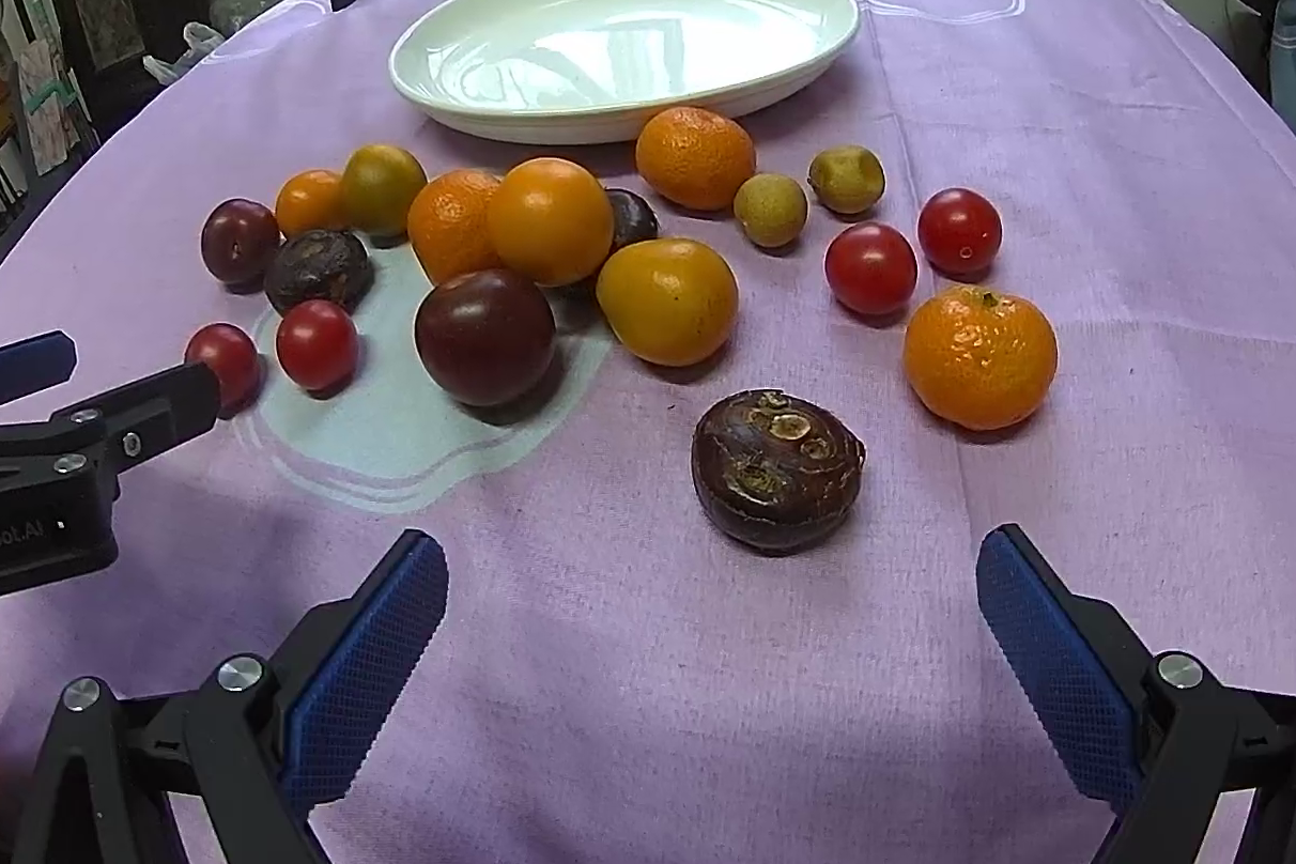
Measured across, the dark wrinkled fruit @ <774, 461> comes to 4.0 cm.
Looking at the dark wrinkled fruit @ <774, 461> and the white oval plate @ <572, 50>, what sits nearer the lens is the dark wrinkled fruit.
